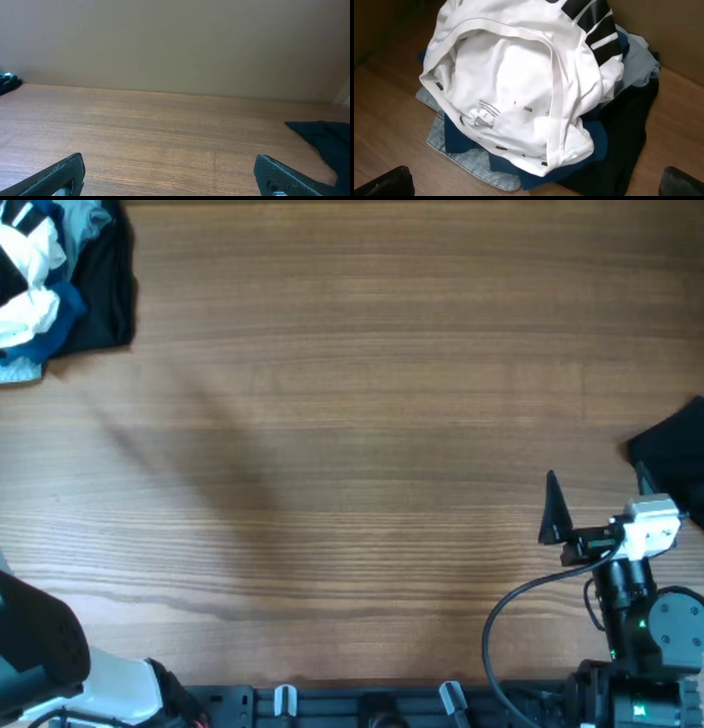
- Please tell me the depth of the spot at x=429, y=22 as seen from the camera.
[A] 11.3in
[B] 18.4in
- [B] 18.4in
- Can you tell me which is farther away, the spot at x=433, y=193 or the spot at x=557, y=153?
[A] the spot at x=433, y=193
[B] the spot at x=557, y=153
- [A] the spot at x=433, y=193
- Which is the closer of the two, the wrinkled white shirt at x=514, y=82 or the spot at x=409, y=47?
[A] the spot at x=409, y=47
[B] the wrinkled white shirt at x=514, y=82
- [B] the wrinkled white shirt at x=514, y=82
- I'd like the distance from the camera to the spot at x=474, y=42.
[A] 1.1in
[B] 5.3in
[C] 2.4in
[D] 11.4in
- [D] 11.4in
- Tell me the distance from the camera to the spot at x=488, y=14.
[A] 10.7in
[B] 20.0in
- [A] 10.7in
